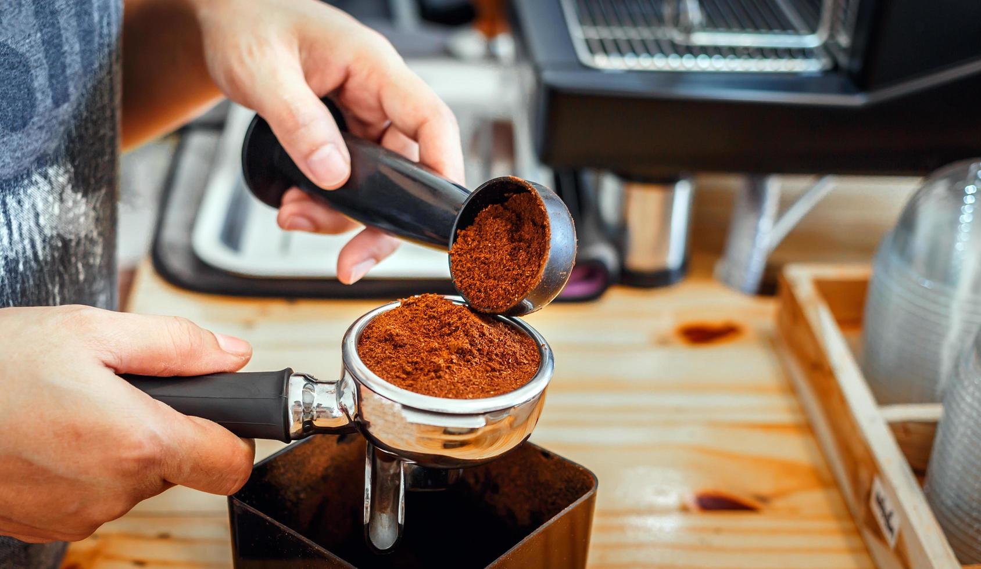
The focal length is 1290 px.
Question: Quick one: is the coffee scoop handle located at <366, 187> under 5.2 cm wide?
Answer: Yes

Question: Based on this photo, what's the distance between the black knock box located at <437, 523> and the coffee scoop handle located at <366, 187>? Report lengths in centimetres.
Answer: 12 cm

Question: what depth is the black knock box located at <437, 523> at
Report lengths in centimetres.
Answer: 45 cm

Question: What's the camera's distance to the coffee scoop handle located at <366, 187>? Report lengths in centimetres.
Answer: 47 cm

